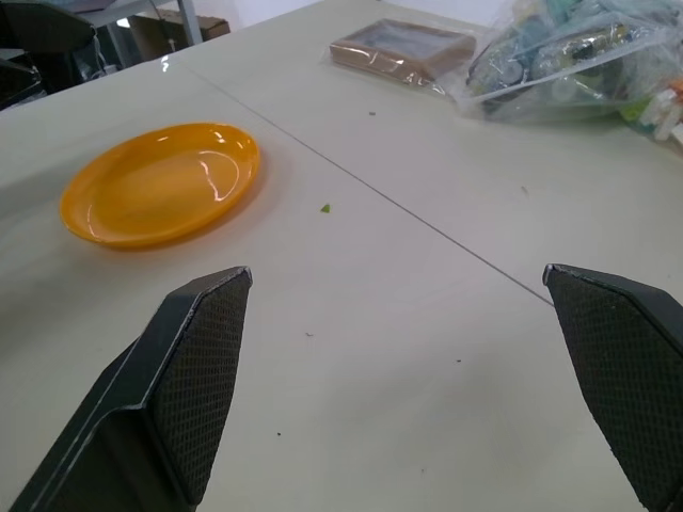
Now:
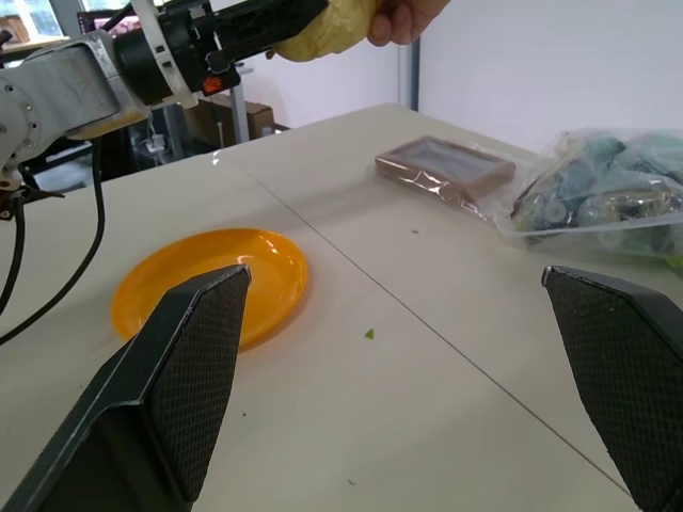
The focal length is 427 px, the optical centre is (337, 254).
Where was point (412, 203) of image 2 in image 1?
[369, 85]
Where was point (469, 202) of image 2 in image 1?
[426, 78]
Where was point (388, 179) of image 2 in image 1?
[345, 66]
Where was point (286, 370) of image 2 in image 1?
[243, 246]
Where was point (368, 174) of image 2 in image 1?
[324, 63]
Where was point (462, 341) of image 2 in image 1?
[417, 204]
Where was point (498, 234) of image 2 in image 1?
[456, 106]
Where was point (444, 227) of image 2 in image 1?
[401, 105]
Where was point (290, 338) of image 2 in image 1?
[246, 218]
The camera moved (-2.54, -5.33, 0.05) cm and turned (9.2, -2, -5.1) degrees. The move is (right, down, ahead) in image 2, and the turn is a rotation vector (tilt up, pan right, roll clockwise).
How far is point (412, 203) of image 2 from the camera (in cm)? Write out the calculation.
Match in image 1: (369, 85)
Lens distortion: small
Corrected for the turn = (369, 85) rotated by (-9.2, 2, 5.1) degrees = (393, 164)
Shift in y = 164 - 203 = -39 px
Pixels from centre = 164 - 254 = -90 px
Depth = (focal length * move down - pixels from centre * move ahead) / shift = (427 * (-5.33) - (-90) * 0.05) / (-39) = (-2275.91 - (-4.5)) / (-39) = -2271.41 / (-39) = 58.2 cm
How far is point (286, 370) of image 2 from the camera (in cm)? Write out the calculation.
Match in image 1: (243, 246)
Lens distortion: small
Corrected for the turn = (243, 246) rotated by (-9.2, 2, 5.1) degrees = (256, 307)
Shift in y = 307 - 370 = -63 px
Pixels from centre = 307 - 254 = 53 px
Depth = (focal length * move down - pixels from centre * move ahead) / shift = (427 * (-5.33) - 53 * 0.05) / (-63) = (-2275.91 - 2.65) / (-63) = -2278.56 / (-63) = 36.2 cm
